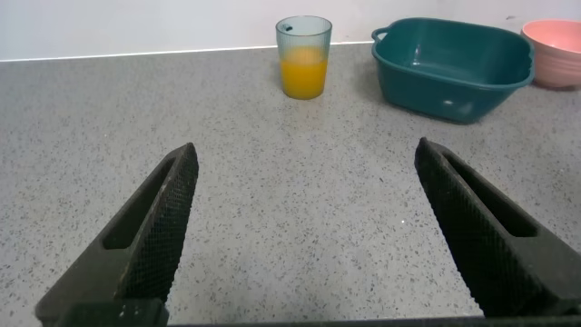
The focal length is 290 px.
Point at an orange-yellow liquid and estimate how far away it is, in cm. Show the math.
Position in the image: (303, 63)
Endpoints: (304, 46), (304, 99)
Span in pixels = 99 − 46 = 53 px
True span ≈ 8.4 cm
Distance from the camera = focal length × true span / span in pixels = 290 × 8.4 / 53 = 46.0 cm
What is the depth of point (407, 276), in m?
0.268
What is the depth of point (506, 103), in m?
0.456
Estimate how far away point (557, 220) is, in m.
0.305
